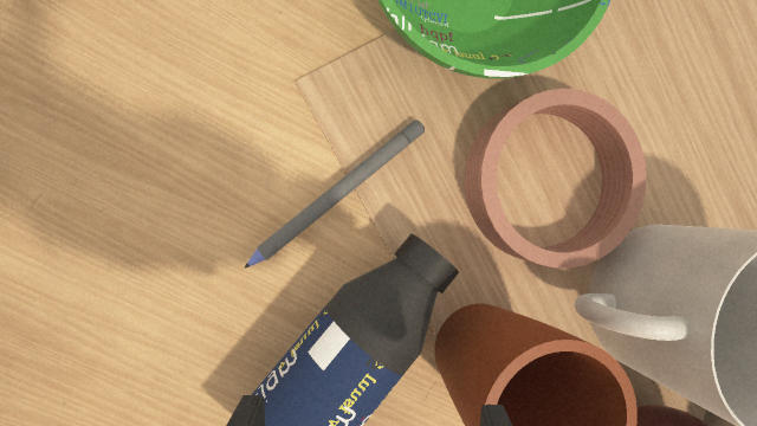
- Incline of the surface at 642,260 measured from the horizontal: 89 degrees
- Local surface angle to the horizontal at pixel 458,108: 0 degrees
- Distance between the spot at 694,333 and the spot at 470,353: 3.7 in
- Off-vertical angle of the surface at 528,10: 53 degrees
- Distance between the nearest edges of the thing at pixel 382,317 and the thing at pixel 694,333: 2.5 in
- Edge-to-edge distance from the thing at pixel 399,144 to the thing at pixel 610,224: 1.1 in
